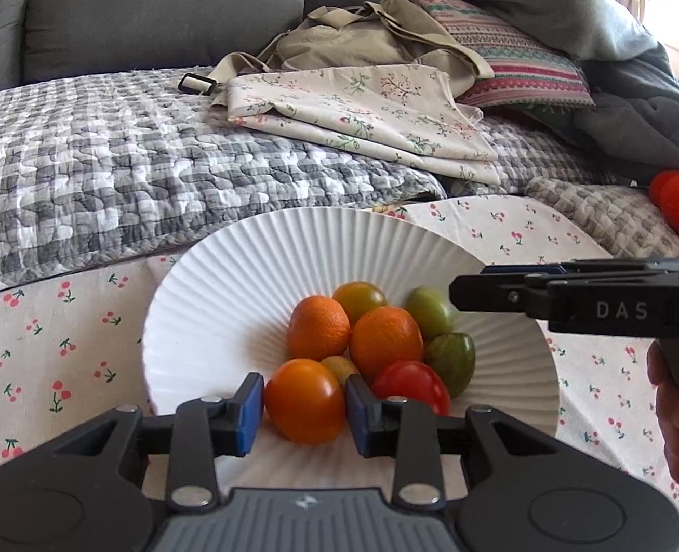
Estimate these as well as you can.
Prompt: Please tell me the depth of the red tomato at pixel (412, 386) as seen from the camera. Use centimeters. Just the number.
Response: 15.5

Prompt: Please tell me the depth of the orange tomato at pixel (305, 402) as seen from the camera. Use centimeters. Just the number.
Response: 14.6

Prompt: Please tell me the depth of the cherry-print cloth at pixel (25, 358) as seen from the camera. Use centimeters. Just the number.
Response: 16.5

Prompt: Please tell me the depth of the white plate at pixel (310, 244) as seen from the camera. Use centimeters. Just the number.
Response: 24.8

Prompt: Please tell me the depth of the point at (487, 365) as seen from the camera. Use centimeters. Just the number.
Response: 20.4

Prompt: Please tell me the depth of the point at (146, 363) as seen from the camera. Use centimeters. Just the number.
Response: 14.2

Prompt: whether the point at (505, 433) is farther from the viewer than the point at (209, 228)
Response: no

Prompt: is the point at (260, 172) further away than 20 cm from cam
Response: yes

